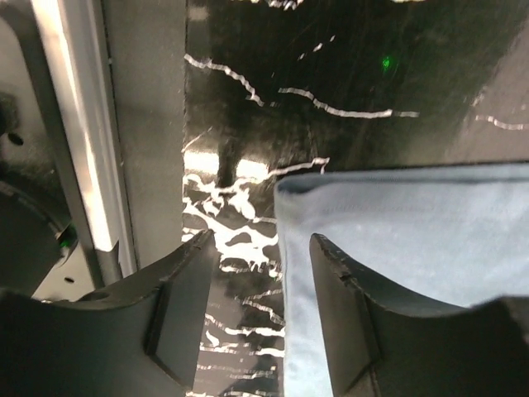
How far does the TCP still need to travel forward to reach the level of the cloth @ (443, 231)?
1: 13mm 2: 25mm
1: 13mm
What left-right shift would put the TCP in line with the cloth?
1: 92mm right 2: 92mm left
1: 92mm right
